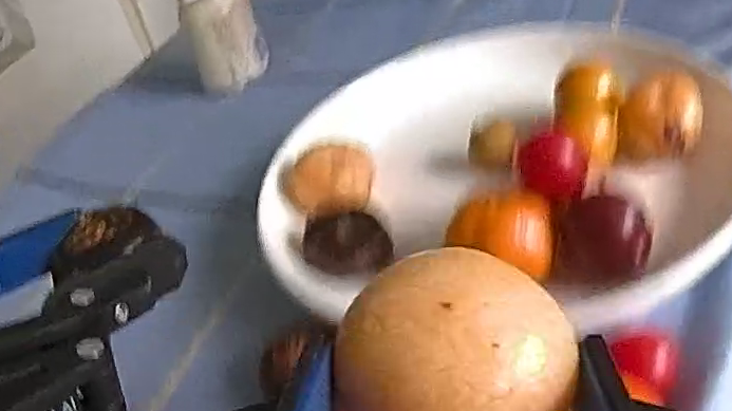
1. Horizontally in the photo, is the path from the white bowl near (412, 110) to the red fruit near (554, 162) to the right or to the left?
right
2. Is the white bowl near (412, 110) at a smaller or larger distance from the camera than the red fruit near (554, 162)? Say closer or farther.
farther
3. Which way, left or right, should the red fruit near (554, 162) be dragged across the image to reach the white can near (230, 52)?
left
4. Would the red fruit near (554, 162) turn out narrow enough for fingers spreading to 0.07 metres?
yes
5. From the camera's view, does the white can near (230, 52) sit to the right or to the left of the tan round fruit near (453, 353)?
left
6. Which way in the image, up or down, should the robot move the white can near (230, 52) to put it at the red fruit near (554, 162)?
down
